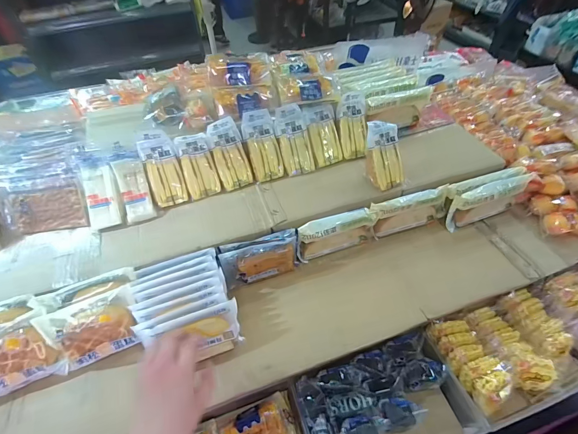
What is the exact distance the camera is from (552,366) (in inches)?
23.49

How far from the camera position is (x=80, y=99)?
0.860 meters

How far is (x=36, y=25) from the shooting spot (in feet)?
5.301

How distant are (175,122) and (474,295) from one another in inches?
28.27

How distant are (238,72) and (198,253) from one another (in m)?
0.375

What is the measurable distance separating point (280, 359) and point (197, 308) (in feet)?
0.552

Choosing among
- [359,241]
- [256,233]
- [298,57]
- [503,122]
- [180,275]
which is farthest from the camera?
[503,122]

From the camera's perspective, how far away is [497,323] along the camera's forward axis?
67.5cm

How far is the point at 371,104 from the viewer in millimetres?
728

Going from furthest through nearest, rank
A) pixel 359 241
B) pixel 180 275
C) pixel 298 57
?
pixel 298 57, pixel 359 241, pixel 180 275

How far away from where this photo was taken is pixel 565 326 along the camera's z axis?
0.676 meters

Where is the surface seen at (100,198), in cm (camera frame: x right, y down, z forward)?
(-36.1, -3.5, 61.2)

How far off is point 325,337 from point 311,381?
0.097 meters

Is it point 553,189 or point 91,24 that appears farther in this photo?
point 91,24

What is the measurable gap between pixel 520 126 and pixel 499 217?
0.901 feet

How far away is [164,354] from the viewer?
1.312ft

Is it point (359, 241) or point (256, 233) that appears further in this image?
point (359, 241)

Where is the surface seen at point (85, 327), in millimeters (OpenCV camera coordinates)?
(-328, 178, 514)

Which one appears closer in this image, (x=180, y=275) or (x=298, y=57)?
(x=180, y=275)

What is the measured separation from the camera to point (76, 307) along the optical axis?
1.683ft

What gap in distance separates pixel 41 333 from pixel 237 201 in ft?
1.270

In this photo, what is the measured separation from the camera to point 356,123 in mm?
713

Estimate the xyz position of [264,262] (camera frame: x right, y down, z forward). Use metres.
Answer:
(-0.046, 0.086, 0.598)
